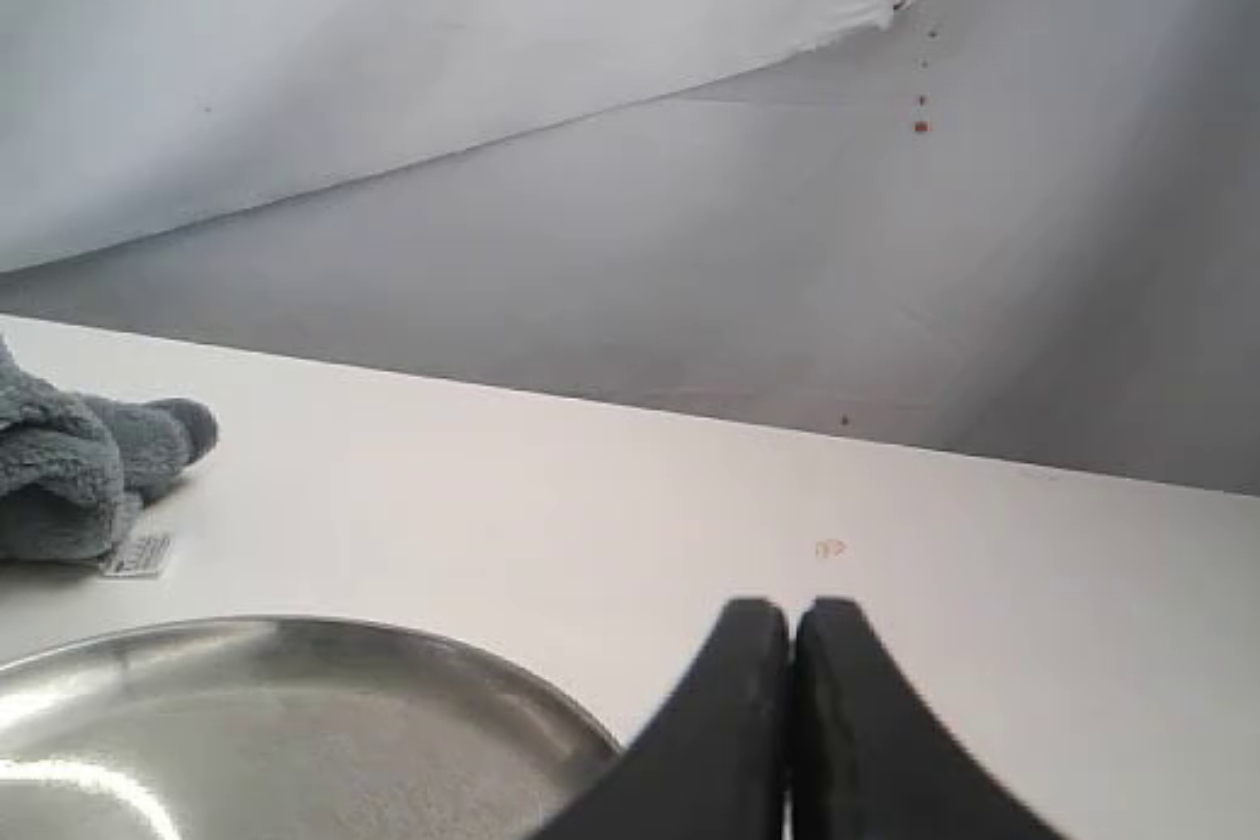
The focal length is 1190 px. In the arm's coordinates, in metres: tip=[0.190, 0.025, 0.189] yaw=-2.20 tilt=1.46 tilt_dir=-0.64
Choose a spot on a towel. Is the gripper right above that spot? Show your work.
Towel: at (83, 460)
Going straight down, the gripper lands: below the picture
Error right in the picture: about -0.233 m
Error up in the picture: about 0.298 m
Picture right, in the arm's axes = (cos(yaw), sin(yaw)) = (cos(-2.20), sin(-2.20)) = (-0.589, -0.808)
Picture up, in the arm's axes = (-sin(yaw), cos(yaw)) = (0.808, -0.589)
Move = error right * picture right + error up * picture up = -0.233 * (-0.589, -0.808) + 0.298 * (0.808, -0.589) = (0.378, 0.013) m
Target = tip + move = (0.190, 0.025) + (0.378, 0.013) = (0.568, 0.038) m
Length of the move = sqrt(0.378^2 + 0.013^2) = 0.378 m
Lined up (within 0.02 m)? 0.378 >= 0.02, so no
